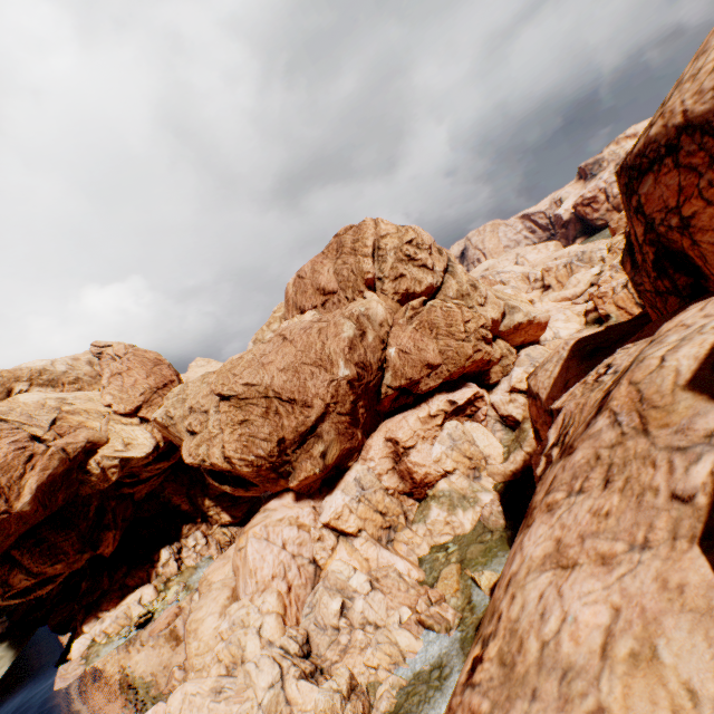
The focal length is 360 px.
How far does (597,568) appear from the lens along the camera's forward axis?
5.45 metres

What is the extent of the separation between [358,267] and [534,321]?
22746 mm

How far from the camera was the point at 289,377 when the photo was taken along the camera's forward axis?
33875mm

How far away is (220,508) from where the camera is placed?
211ft

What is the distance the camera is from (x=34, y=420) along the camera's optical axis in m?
44.5

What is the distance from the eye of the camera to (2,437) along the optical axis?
39.2 m

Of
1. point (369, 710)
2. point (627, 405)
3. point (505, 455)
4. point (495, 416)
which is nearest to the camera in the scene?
point (627, 405)

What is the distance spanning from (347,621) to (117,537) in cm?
4589

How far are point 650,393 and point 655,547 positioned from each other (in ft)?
10.5

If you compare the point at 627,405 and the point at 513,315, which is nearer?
the point at 627,405

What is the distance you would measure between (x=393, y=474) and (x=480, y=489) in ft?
29.3

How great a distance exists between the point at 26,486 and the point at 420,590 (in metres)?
41.6

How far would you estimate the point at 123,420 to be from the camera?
51469 millimetres

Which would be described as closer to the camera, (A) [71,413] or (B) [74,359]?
(A) [71,413]

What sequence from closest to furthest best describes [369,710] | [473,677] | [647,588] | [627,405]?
[647,588]
[473,677]
[627,405]
[369,710]

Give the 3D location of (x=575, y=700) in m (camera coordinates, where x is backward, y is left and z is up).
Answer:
(-4.36, -2.66, -4.19)

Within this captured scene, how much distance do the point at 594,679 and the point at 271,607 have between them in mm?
29047

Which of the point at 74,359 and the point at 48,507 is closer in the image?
the point at 48,507

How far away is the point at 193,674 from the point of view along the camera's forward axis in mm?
25422

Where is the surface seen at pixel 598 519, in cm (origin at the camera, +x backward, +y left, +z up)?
(-609, -412, -277)

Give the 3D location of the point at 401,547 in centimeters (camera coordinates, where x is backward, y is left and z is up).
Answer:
(-3484, -430, -1857)

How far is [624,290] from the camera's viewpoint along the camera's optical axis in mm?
43344

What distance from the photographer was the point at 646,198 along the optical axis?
37.2 feet
